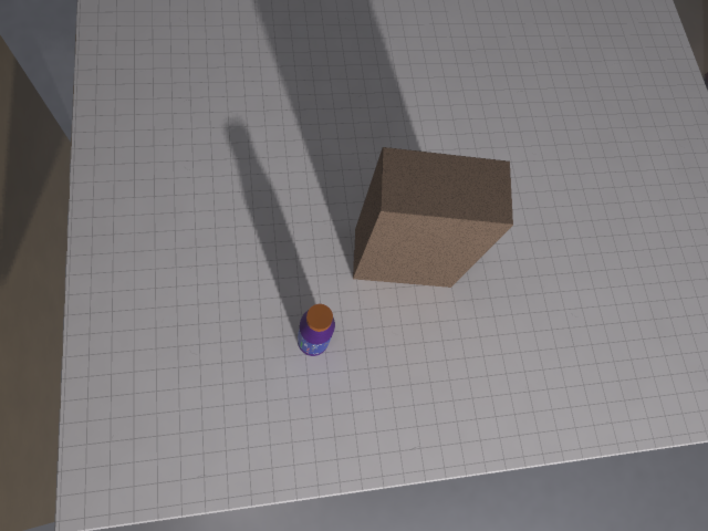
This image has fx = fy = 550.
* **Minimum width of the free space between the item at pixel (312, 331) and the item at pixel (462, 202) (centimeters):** 8.5
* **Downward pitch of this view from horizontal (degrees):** 69
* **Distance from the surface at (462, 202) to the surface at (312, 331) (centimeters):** 22.7
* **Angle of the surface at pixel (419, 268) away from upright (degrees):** 0
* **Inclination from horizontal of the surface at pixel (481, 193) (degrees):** 0
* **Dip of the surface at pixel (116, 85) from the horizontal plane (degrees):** 0
